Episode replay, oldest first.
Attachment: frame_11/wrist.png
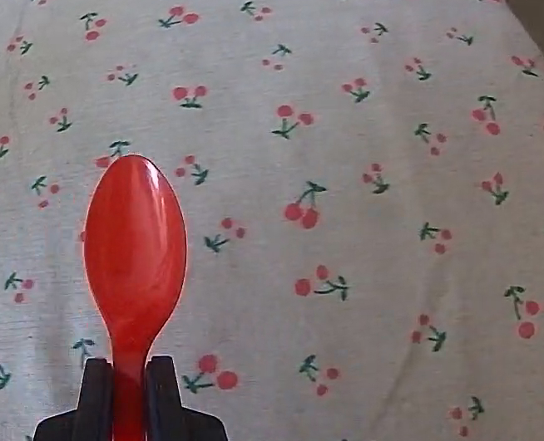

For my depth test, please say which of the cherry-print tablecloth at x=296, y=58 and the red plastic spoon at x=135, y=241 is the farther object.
cherry-print tablecloth
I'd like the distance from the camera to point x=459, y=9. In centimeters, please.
21.4
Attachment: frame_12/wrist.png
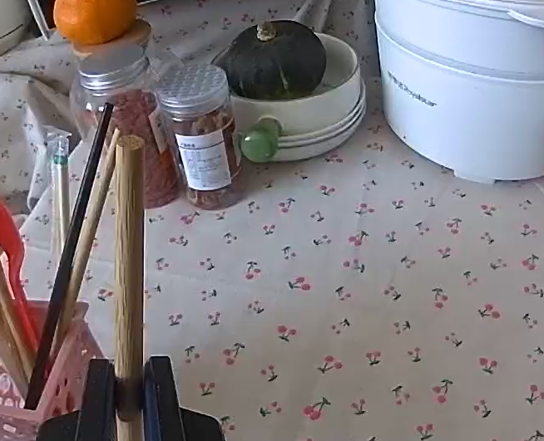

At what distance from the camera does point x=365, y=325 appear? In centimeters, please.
36.2
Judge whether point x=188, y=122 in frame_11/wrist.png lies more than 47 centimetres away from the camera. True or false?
false
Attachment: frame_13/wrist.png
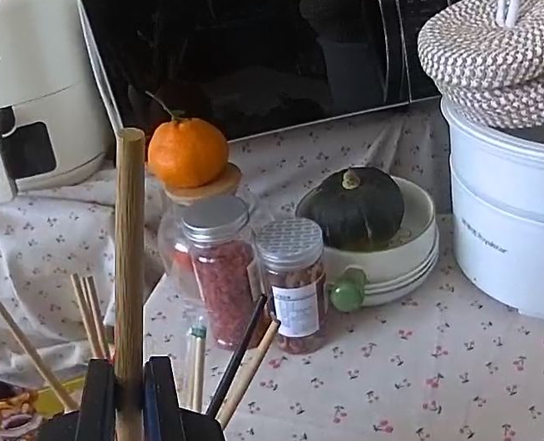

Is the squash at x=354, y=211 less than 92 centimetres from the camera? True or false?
true
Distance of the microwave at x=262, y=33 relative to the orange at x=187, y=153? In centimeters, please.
18.8
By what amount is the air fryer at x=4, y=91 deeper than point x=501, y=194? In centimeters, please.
16.3
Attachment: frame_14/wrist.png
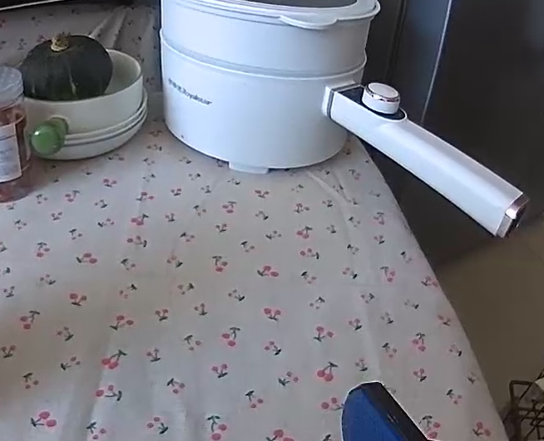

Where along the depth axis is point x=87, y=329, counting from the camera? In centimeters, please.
34.3
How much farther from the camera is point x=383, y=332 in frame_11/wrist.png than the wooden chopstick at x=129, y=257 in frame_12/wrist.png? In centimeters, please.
4.0
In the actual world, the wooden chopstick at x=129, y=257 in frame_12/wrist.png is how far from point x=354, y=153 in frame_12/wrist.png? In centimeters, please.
40.2
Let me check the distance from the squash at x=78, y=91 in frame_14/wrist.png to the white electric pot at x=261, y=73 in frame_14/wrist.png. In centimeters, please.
18.3
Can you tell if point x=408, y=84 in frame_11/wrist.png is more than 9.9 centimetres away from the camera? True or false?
true
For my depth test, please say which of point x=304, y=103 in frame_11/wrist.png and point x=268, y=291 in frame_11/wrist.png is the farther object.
point x=304, y=103 in frame_11/wrist.png
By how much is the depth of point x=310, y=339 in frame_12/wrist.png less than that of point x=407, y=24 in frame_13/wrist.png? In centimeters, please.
23.4
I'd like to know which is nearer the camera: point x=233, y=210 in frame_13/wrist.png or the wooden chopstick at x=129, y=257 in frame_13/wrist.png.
wooden chopstick at x=129, y=257 in frame_13/wrist.png
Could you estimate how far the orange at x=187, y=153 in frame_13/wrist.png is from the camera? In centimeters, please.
49.7
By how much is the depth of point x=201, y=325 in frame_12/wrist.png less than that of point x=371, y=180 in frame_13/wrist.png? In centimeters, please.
15.0
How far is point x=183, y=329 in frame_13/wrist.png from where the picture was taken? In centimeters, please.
52.8
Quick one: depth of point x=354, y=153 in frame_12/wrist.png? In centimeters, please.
49.9
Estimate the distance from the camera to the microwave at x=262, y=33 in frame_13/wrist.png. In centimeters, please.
57.5
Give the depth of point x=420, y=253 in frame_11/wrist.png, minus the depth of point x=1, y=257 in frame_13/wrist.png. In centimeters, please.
-45.9
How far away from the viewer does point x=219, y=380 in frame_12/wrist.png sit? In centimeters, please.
33.7
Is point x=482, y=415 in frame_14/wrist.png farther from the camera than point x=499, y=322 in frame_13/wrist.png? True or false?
false
